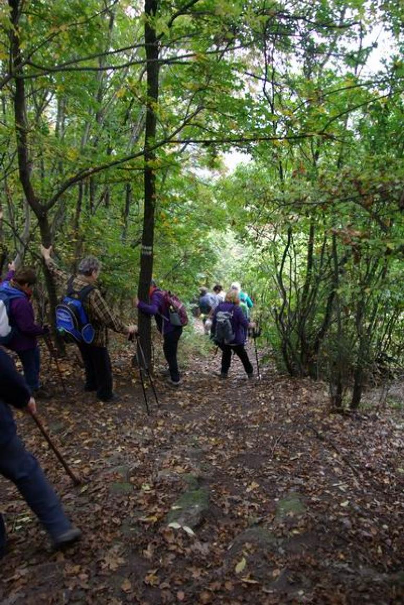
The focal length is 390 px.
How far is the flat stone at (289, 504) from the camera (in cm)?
395.3
